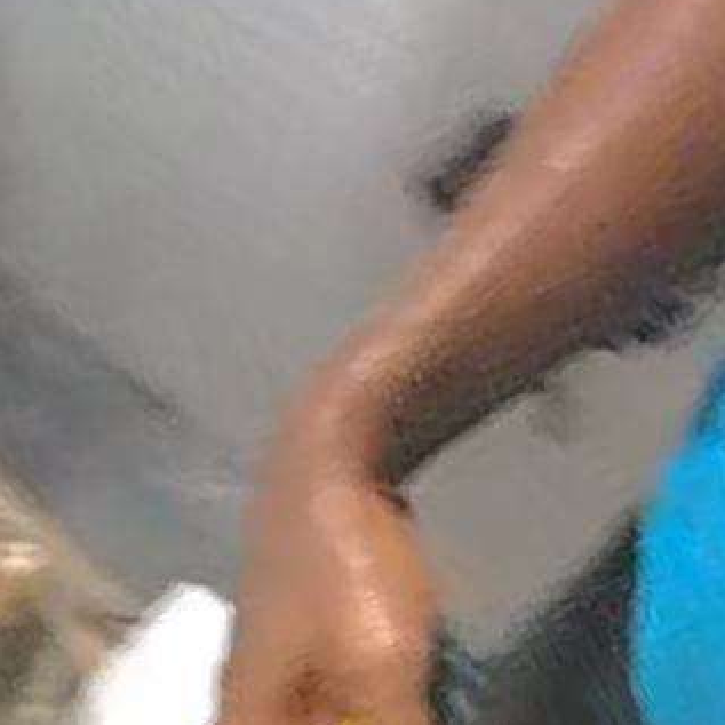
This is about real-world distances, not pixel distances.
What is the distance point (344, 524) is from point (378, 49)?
1.327 meters

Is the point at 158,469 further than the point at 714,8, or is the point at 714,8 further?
the point at 158,469

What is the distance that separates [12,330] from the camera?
2136 millimetres

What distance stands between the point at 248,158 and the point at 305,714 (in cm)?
135.3

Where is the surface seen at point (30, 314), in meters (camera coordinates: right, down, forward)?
(-0.480, -0.070, 2.143)

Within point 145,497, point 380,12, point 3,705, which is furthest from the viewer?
point 145,497

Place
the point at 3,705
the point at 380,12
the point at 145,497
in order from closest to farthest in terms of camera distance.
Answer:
the point at 3,705, the point at 380,12, the point at 145,497

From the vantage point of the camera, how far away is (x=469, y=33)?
1.686 metres

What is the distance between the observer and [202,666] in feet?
4.029

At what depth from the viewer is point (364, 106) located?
5.674 feet

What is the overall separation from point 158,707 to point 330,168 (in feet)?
2.479

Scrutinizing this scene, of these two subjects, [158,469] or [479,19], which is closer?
[479,19]

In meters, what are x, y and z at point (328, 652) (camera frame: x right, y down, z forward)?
(-0.010, 0.081, 0.414)

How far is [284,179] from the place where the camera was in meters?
1.759

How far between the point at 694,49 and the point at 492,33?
1.296 meters

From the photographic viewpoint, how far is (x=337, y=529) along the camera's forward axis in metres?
0.415

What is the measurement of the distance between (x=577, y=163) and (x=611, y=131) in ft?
0.042

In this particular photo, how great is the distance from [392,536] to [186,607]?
871 millimetres

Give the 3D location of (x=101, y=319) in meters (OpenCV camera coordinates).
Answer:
(-0.383, -0.064, 2.181)

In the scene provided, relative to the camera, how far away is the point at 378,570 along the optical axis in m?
0.407

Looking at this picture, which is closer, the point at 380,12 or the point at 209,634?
the point at 209,634

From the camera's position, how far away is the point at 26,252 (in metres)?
2.147

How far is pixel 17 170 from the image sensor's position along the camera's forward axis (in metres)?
2.112
